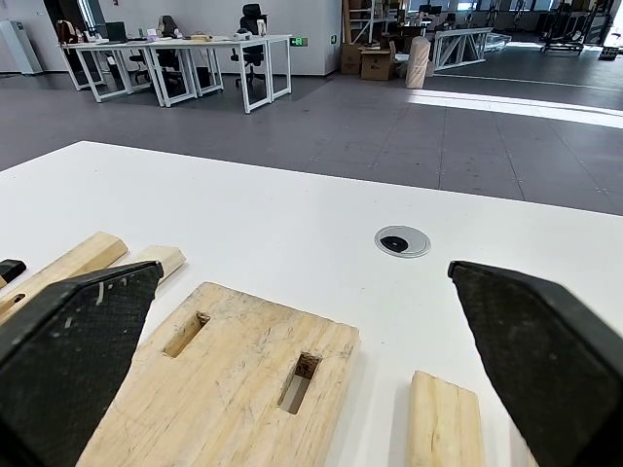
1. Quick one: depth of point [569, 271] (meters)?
about 0.280 metres
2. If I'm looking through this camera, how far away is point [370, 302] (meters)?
about 0.261 metres
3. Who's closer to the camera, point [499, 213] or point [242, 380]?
point [242, 380]
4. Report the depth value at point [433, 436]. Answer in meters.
about 0.159 metres
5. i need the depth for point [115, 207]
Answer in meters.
about 0.405 metres
